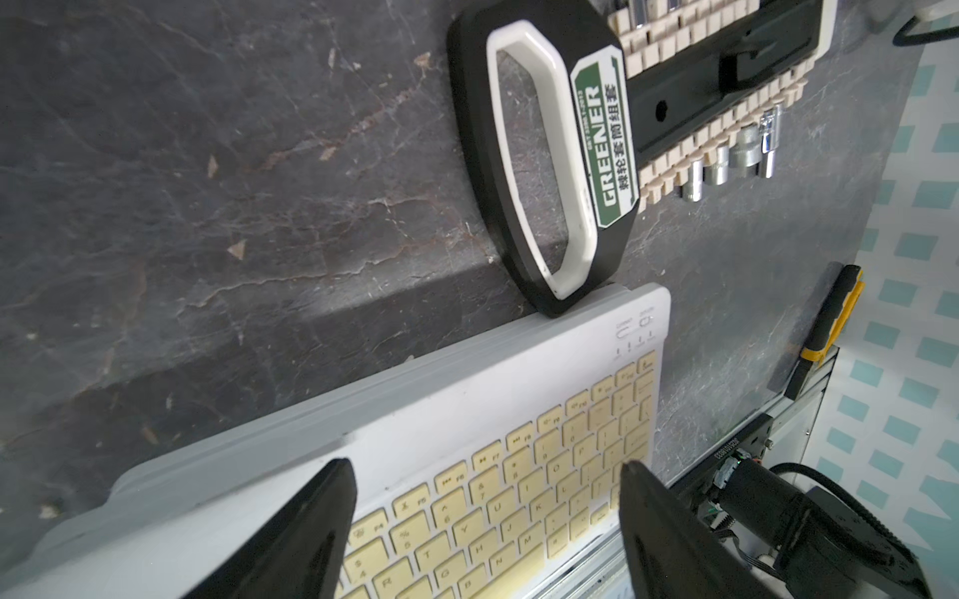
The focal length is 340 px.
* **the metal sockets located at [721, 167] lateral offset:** Right by 15.3 cm
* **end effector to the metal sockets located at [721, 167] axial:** 16.3 cm
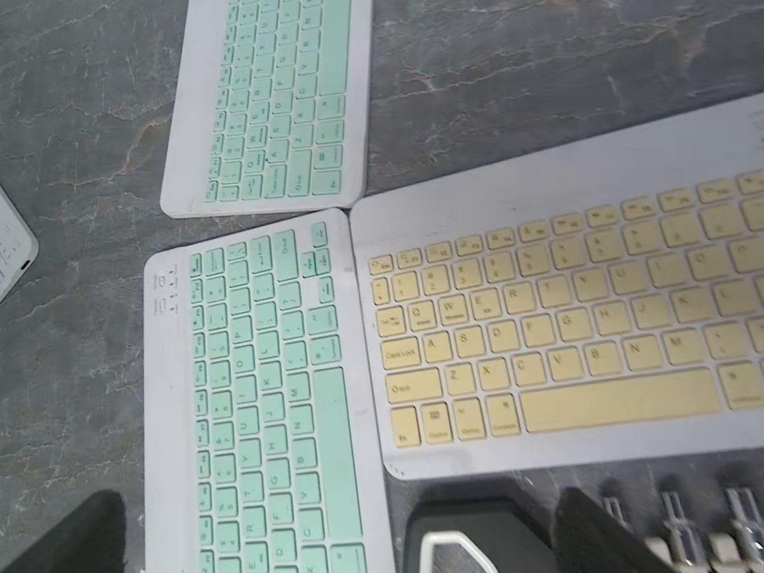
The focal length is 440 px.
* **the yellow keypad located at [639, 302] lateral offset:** Right by 14.7 cm
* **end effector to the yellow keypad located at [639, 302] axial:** 12.8 cm
